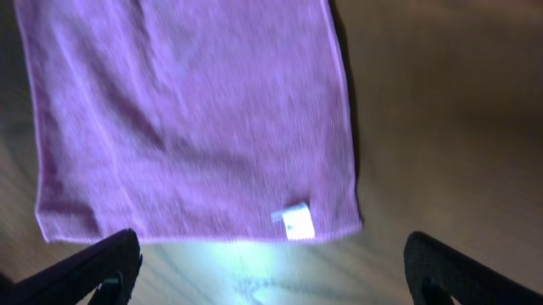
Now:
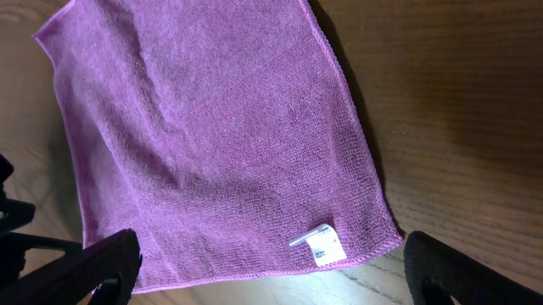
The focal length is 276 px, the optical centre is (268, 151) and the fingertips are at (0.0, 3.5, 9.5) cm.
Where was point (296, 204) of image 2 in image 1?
[279, 182]
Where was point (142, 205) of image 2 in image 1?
[120, 159]
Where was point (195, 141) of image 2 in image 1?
[188, 106]
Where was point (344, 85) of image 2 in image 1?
[345, 89]
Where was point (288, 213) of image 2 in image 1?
[271, 189]
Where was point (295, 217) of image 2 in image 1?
[276, 194]
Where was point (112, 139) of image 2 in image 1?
[91, 84]
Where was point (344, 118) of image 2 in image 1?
[338, 117]
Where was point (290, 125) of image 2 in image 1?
[287, 112]
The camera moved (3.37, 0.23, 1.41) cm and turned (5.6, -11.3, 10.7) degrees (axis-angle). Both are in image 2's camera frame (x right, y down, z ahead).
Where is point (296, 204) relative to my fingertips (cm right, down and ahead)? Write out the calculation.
In image 1: (279, 182)
Lens distortion: small
With the camera's turn undone = (279, 182) rotated by (-5.6, 11.3, -10.7) degrees = (344, 203)
Disparity in x = 344 − 296 = 48 px
Pixels from centre = 344 − 268 = 76 px
Depth = (focal length × move right − pixels from centre × move ahead) ÷ disparity = (276 × 3.37 − 76 × 1.41) ÷ 48 = (930.12 − 107.16) ÷ 48 = 822.96 ÷ 48 = 17.1 cm
Right of the camera = (x − centre x) × depth ÷ focal length = (296 − 268) × 17.1 ÷ 276 = 1.7 cm
Down from the camera = (y − centre y) × depth ÷ focal length = (204 − 151) × 17.1 ÷ 276 = 3.3 cm
From the fingertips = (right, down, depth) − fingertips = (1.7, 3.3, 17.1) − (0.0, 3.5, 9.5) = (1.7, -0.2, 7.6) cm
Would the fingertips close on that exact spot? no
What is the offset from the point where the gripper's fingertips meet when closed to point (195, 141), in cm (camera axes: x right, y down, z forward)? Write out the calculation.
In image 1: (188, 106)
Lens distortion: small
With the camera's turn undone = (188, 106) rotated by (-5.6, 11.3, -10.7) degrees = (241, 144)
Disparity in x = 241 − 195 = 46 px
Pixels from centre = 241 − 268 = -27 px
Depth = (focal length × move right − pixels from centre × move ahead) ÷ disparity = (276 × 3.37 − (-27) × 1.41) ÷ 46 = (930.12 − (-38.07)) ÷ 46 = 968.19 ÷ 46 = 21.0 cm
Right of the camera = (x − centre x) × depth ÷ focal length = (195 − 268) × 21.0 ÷ 276 = -5.6 cm
Down from the camera = (y − centre y) × depth ÷ focal length = (141 − 151) × 21.0 ÷ 276 = -0.8 cm
From the fingertips = (right, down, depth) − fingertips = (-5.6, -0.8, 21.0) − (0.0, 3.5, 9.5) = (-5.6, -4.3, 11.5) cm
Would the fingertips close on that exact spot? no
